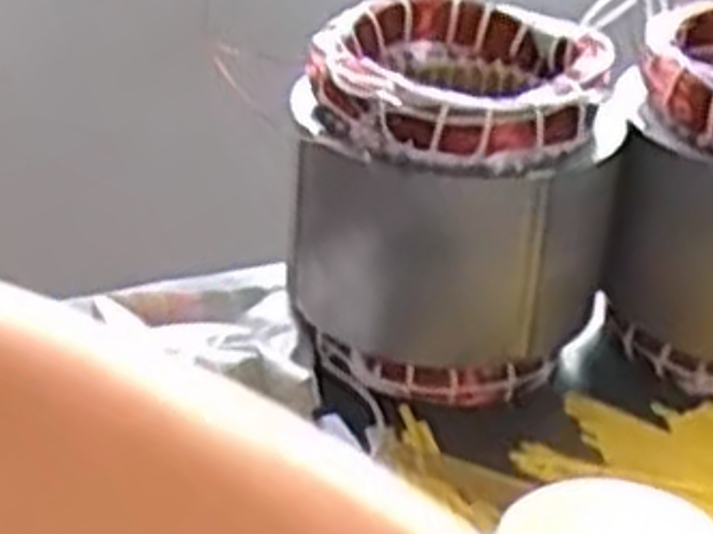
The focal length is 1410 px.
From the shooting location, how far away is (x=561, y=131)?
64.6 cm

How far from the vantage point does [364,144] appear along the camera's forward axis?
64.7 centimetres

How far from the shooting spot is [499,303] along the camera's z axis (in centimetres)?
66.5

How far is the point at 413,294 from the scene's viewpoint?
0.68m

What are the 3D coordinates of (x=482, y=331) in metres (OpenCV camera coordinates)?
(0.058, 0.030, 0.674)

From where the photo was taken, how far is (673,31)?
0.72 metres

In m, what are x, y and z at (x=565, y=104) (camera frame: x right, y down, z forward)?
(0.092, -0.073, 0.641)

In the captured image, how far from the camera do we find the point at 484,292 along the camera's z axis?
0.66 m

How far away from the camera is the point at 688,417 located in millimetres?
694

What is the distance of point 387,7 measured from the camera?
732mm

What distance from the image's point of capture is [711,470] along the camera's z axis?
0.66 metres
